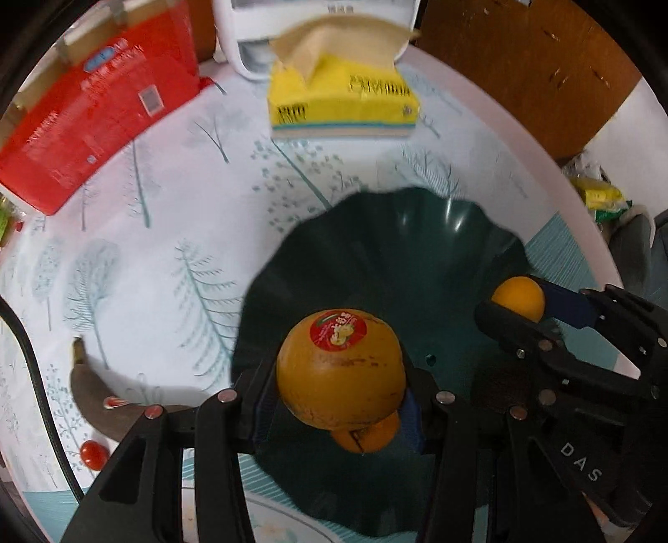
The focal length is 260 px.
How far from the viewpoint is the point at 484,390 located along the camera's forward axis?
5.50 inches

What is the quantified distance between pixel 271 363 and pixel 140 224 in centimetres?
18.3

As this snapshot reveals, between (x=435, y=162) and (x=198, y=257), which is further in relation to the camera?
(x=435, y=162)

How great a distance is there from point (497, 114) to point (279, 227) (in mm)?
367

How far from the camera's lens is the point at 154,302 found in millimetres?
155

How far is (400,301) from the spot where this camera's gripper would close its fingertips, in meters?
0.06

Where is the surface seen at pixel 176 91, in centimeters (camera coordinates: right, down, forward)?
(-18.4, -22.6, 19.7)

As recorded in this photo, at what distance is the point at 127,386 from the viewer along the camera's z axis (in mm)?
134

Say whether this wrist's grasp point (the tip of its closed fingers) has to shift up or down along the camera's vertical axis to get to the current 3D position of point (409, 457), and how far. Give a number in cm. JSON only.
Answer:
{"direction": "down", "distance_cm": 7.7}

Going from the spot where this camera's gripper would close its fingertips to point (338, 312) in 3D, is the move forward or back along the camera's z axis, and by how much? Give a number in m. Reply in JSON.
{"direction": "back", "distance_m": 0.041}

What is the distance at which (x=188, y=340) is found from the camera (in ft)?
0.49

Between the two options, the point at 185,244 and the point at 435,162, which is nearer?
the point at 185,244

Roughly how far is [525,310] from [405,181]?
145 mm

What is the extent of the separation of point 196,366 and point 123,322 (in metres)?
0.08

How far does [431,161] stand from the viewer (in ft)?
0.69

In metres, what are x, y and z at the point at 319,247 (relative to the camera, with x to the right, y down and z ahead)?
(-0.008, -0.021, 0.153)

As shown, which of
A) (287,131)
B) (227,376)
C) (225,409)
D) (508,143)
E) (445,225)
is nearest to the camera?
(225,409)

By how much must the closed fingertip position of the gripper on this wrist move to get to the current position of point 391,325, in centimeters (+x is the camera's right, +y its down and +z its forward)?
(3.7, -0.8, 2.6)

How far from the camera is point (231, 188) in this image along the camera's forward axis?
0.612ft

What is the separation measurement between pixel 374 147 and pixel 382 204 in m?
0.09

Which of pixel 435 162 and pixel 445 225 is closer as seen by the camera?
pixel 445 225

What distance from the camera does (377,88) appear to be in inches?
6.59

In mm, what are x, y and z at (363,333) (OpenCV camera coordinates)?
(10, 16, 81)

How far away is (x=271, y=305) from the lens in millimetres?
139

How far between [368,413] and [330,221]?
0.11 metres

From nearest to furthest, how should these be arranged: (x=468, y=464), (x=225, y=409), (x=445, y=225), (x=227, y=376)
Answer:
(x=468, y=464) → (x=225, y=409) → (x=227, y=376) → (x=445, y=225)

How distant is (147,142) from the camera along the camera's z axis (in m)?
0.20
